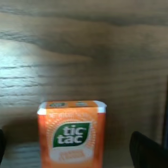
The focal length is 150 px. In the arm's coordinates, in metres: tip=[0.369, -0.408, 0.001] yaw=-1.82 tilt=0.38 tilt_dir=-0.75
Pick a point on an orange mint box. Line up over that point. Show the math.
Orange mint box: pixel (72, 133)
Going straight down, the gripper lands at: (65, 140)
Offset right in the picture ≈ 0.003 m
Offset up in the picture ≈ 0.010 m
Picture right, in the arm's axes = (cos(yaw), sin(yaw)) = (cos(-1.82), sin(-1.82)) = (-0.247, -0.969)
Picture up, in the arm's axes = (-sin(yaw), cos(yaw)) = (0.969, -0.247)
Move = offset right · picture right + offset up · picture up = 0.003 · (-0.247, -0.969) + 0.010 · (0.969, -0.247) = (0.009, -0.005) m
New position = tip + move = (0.369, -0.408) + (0.009, -0.005) = (0.378, -0.413) m
Distance to move = √(0.009² + (-0.005)²) = 0.010 m
Lined up already (within 0.02 m)? 0.010 < 0.02, so yes
